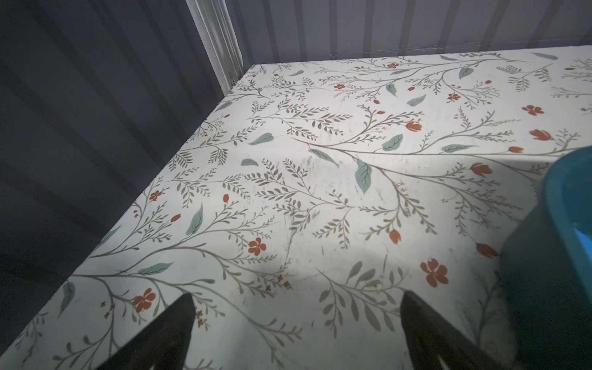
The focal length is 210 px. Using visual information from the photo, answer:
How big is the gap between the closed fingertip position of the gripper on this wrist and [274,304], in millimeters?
54

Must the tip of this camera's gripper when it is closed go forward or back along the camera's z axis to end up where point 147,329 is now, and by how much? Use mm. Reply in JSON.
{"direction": "back", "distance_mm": 24}

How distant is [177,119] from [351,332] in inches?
14.42

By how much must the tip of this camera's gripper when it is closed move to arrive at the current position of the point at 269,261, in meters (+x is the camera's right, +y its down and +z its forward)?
(-0.020, 0.005, 0.065)

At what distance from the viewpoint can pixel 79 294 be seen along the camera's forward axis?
168 millimetres

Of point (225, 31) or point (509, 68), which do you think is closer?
point (509, 68)

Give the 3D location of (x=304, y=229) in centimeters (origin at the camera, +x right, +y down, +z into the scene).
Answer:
(0.7, 3.5, 17.2)

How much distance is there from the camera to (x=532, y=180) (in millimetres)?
166

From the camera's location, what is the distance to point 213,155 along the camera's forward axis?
0.834 ft

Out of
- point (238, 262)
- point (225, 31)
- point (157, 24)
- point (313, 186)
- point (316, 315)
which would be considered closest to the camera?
point (316, 315)

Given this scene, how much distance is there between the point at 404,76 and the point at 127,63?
37.2cm

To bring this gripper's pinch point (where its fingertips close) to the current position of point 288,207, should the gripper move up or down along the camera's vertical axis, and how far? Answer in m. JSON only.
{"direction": "up", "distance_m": 0.031}

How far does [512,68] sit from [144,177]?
512mm

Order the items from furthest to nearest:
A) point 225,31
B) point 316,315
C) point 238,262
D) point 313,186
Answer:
1. point 225,31
2. point 313,186
3. point 238,262
4. point 316,315

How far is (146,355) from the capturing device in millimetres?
65

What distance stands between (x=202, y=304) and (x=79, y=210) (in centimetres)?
20.4

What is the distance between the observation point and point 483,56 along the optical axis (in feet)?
0.96

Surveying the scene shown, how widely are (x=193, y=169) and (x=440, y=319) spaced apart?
249 mm

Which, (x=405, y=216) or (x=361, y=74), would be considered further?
(x=361, y=74)

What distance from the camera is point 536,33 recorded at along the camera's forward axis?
285 mm

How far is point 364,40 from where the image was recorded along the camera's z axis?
1.144 feet

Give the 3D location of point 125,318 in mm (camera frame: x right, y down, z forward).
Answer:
(-124, 91, 151)

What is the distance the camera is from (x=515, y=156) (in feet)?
0.60

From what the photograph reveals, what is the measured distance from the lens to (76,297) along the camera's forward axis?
0.548ft

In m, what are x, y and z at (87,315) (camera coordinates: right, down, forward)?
(-0.158, 0.092, 0.157)

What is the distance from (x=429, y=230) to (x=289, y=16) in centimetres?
37.9

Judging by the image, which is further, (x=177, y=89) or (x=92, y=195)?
(x=177, y=89)
